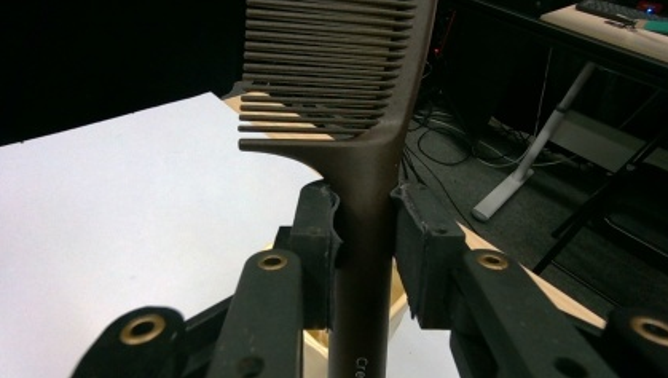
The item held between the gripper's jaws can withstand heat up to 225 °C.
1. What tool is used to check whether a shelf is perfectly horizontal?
A spirit level
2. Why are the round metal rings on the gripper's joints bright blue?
They aren't blue; the rings are a brassy gold colour.
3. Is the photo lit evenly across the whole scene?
No, the white surface on the left is bright while much of the background is very dark.
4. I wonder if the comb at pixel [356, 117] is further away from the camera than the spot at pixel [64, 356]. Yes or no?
No
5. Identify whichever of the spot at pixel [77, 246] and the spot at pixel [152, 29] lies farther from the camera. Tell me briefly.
The spot at pixel [152, 29], I'd say.
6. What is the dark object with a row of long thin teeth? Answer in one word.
Comb
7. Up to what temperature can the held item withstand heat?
It can withstand heat up to 225 °C.
